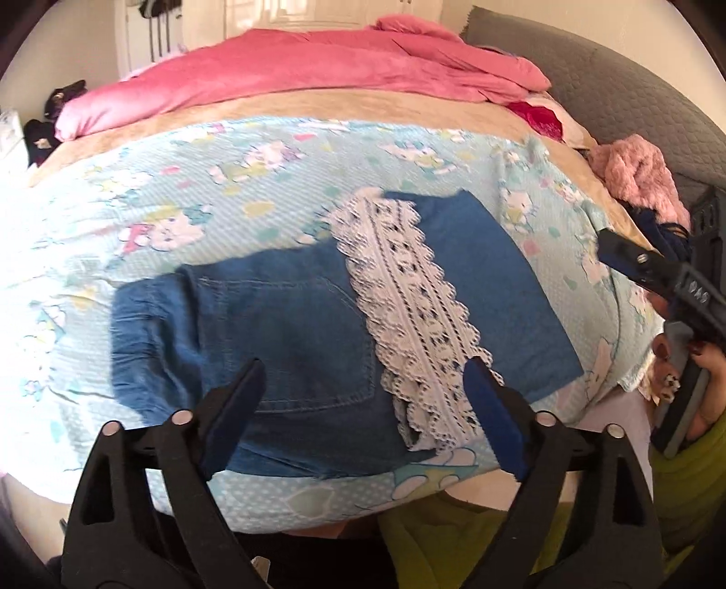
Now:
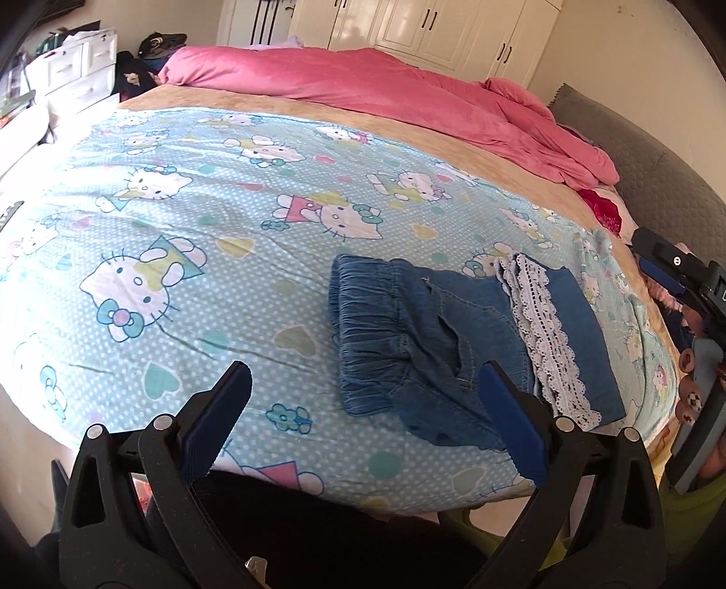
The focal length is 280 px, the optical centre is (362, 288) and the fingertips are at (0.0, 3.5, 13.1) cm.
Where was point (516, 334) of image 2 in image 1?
[352, 307]
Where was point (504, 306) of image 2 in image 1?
[336, 273]
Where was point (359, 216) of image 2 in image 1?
[187, 221]
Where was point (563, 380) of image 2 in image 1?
[438, 359]
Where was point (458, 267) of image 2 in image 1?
[292, 238]
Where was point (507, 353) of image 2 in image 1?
[338, 338]
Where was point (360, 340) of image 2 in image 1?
[118, 373]
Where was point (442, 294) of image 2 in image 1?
[230, 288]
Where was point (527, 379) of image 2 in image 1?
[371, 371]
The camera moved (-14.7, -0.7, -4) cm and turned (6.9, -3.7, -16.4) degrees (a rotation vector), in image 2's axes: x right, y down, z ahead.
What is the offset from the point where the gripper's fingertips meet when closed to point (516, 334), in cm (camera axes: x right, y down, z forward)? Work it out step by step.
In image 1: (352, 307)
Lens distortion: too large to triangulate
Estimated depth ≈ 23.3 cm
Right of the camera ≈ 14.5 cm
Down from the camera ≈ 4.3 cm
Offset = (right, down, depth) - fingertips = (14.5, 4.3, 23.3) - (0.0, 3.5, 13.1) = (14.5, 0.8, 10.2) cm
Between the fingers? no
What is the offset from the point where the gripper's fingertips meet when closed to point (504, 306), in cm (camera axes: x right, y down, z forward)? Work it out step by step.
In image 1: (336, 273)
Lens distortion: too large to triangulate
Estimated depth ≈ 25.7 cm
Right of the camera ≈ 14.4 cm
Down from the camera ≈ 1.8 cm
Offset = (right, down, depth) - fingertips = (14.4, 1.8, 25.7) - (0.0, 3.5, 13.1) = (14.4, -1.7, 12.6) cm
Between the fingers? no
